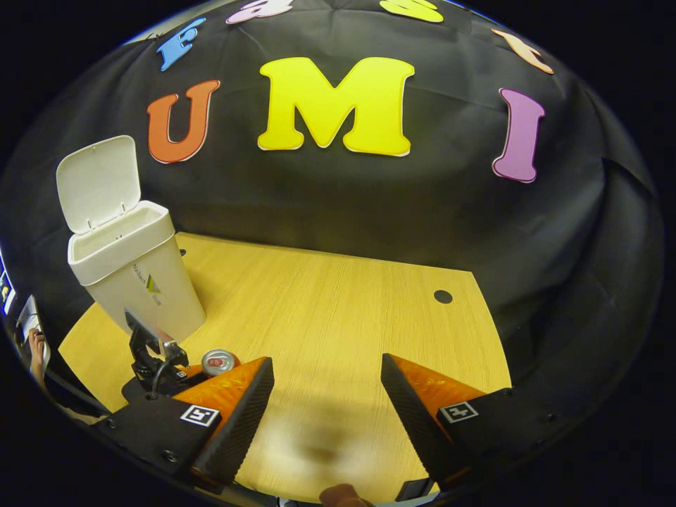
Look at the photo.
Input: I'm wondering how far pixel (461, 303) is from pixel (344, 93). (in centimetres)
Output: 67.8 cm
Input: Distance of pixel (401, 282) relative to pixel (296, 196)? (in centimetres)
Output: 39.6 cm
Input: Depth estimate for pixel (461, 303), please. (in centimetres)
Output: 55.4 cm
Input: What distance separates pixel (288, 366) from the camera? (in centimetres)
Output: 36.9 cm
Input: If you measured straight from pixel (354, 253) to pixel (288, 366) with a ruler, what would you get? (in centimetres)
Output: 43.2 cm
Input: how about pixel (339, 391), is it farther than 10 cm from the camera
Reply YES or NO.
Output: YES
Input: Pixel (354, 253) is how far from the camera? (in centimetres)
Output: 69.5 cm
Input: What's the camera's distance to pixel (344, 93)? (in centimetres)
Output: 39.0 cm
